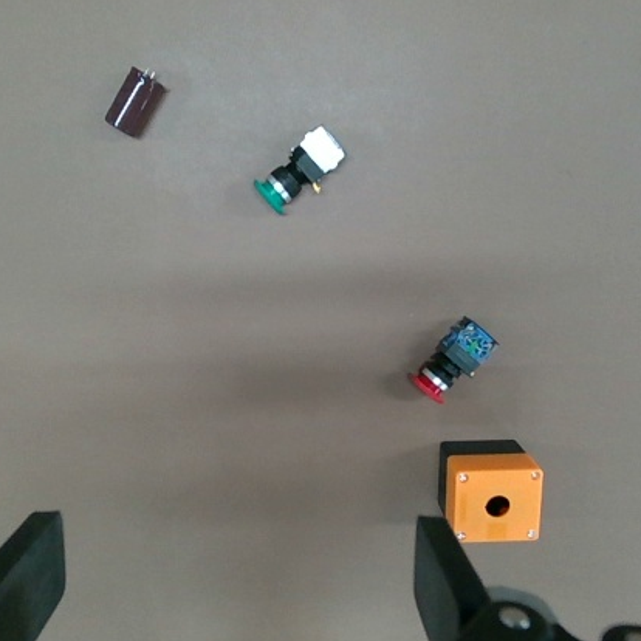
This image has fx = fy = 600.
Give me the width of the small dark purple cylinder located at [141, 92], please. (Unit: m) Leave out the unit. 0.031
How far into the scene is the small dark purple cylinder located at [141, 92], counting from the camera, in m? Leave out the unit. 0.500
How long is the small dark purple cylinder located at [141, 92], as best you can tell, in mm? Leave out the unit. 53
